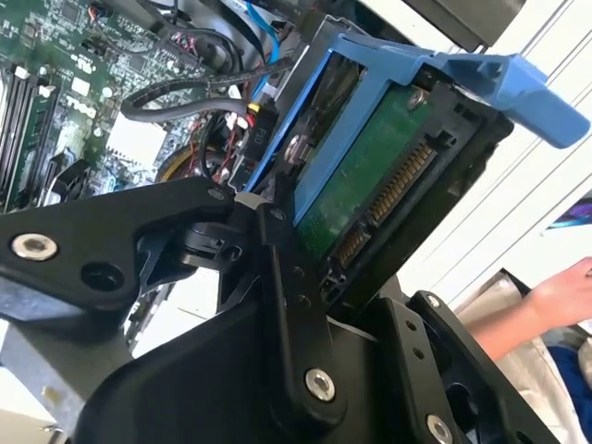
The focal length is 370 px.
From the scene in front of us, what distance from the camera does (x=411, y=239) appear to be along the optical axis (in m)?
0.099

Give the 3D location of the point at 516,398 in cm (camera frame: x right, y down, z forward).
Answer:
(5.7, 4.6, 9.3)

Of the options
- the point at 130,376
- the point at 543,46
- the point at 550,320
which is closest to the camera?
the point at 130,376

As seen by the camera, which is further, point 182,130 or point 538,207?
point 538,207

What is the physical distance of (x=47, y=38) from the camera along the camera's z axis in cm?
30.8

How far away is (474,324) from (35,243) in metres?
0.718

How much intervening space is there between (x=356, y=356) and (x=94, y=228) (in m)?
0.066

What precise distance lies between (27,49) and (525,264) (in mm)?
697

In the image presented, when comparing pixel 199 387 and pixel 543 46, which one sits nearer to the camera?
pixel 199 387

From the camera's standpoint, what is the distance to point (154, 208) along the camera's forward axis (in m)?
0.090

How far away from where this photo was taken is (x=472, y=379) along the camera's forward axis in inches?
3.83

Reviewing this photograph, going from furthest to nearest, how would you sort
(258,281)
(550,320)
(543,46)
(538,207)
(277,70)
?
(550,320), (538,207), (543,46), (277,70), (258,281)

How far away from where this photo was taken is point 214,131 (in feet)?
1.017

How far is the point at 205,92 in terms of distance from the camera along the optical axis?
32.9cm

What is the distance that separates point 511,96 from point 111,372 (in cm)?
9.4

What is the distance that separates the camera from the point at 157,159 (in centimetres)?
35.9

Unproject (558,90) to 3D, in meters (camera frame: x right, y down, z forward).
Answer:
(0.252, -0.124, 0.346)

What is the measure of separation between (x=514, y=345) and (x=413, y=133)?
2.121 feet

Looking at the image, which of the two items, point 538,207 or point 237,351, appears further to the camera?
point 538,207

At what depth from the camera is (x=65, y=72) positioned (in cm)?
32.1

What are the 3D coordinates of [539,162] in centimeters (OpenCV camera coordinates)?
(26.1, -6.2, 38.6)

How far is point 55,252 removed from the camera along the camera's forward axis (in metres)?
0.066

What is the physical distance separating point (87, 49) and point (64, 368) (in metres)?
0.330
